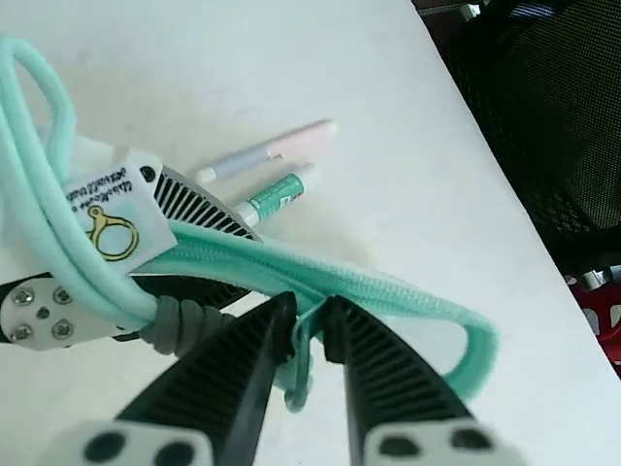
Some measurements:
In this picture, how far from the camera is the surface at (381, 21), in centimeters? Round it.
43 centimeters or so.

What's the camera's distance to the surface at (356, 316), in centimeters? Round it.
Somewhere near 12 centimeters.

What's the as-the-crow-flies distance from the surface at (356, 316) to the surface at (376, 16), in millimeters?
Approximately 389 millimeters.

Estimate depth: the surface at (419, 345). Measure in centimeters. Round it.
Roughly 37 centimeters from the viewpoint.

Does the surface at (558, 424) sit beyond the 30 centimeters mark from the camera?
yes

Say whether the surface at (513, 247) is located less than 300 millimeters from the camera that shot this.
no

